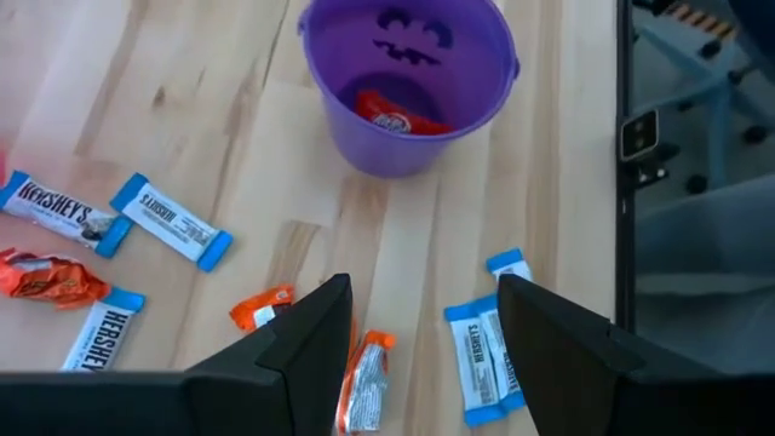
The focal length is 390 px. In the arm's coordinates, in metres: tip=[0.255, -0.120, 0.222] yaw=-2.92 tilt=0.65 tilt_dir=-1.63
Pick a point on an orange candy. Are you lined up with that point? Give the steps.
Orange candy: pixel (365, 378)
Where the gripper would land if lowered straight down: (348, 317)
Gap right in the image ≈ 0.012 m
Gap up in the image ≈ -0.046 m
Image right, in the arm's axes = (cos(yaw), sin(yaw)) = (cos(-2.92), sin(-2.92)) = (-0.976, -0.220)
Image up, in the arm's axes = (-sin(yaw), cos(yaw)) = (0.220, -0.976)
Move = gap right × image right + gap up × image up = 0.012 × (-0.976, -0.220) + (-0.046) × (0.220, -0.976) = (-0.022, 0.042) m
Goal = tip + move = (0.255, -0.120) + (-0.022, 0.042) = (0.233, -0.078) m
Length of the move = √((-0.022)² + 0.042²) = 0.047 m
Lined up (within 0.02 m)? 0.047 ≥ 0.02, so no
